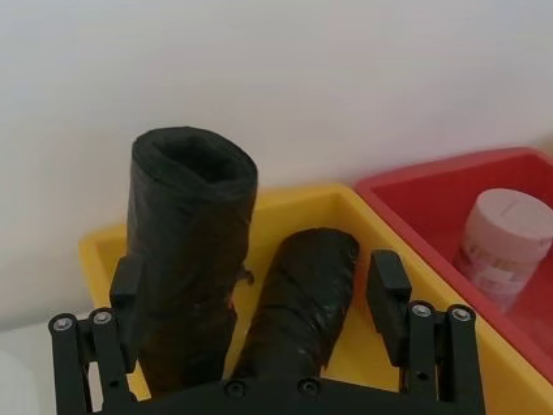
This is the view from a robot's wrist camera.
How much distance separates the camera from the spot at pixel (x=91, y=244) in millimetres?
282
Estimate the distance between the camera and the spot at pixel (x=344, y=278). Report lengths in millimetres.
315
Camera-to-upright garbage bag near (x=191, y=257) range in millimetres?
188
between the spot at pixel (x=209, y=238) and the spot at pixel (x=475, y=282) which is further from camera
spot at pixel (x=475, y=282)
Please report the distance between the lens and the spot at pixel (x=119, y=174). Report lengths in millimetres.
268
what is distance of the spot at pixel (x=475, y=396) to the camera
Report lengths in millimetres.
137
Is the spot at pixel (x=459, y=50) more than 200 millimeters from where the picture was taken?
Yes
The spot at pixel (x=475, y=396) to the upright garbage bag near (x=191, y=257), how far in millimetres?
104
